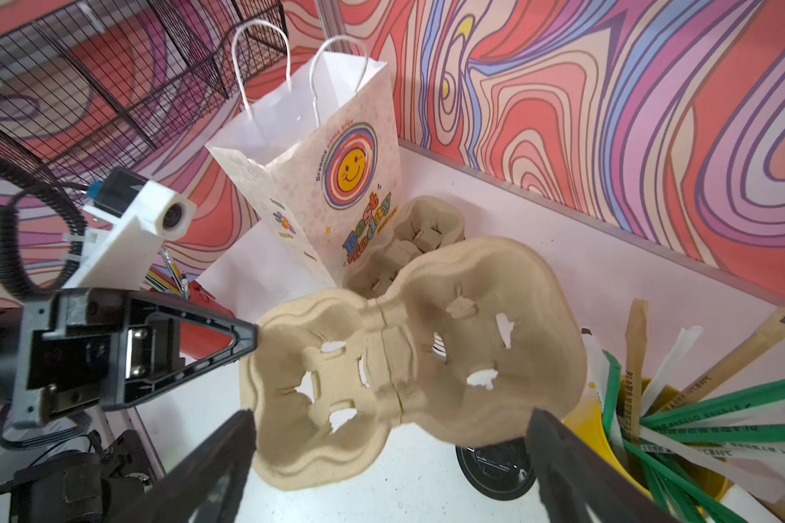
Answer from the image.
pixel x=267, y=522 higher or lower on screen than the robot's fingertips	Lower
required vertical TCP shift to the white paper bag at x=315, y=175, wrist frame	Up: 1.5 centimetres
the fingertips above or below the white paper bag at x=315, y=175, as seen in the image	Below
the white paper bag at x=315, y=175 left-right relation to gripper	Left
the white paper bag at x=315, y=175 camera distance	35.8 centimetres
